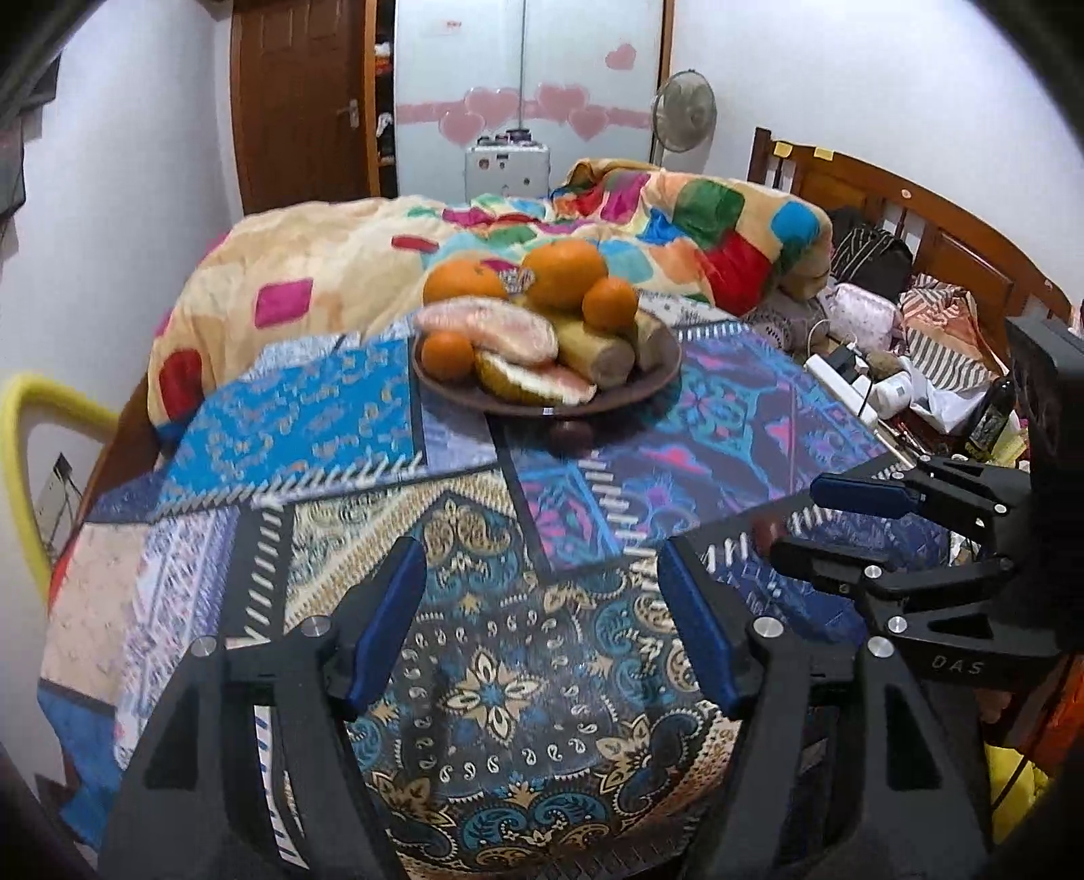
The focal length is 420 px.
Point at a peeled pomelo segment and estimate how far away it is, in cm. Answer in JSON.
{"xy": [551, 383], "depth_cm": 24.4}
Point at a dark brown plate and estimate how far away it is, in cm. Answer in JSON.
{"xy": [641, 386], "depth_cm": 25.7}
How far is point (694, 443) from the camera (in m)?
0.24
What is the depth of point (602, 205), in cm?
93.4
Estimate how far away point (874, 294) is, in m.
0.72
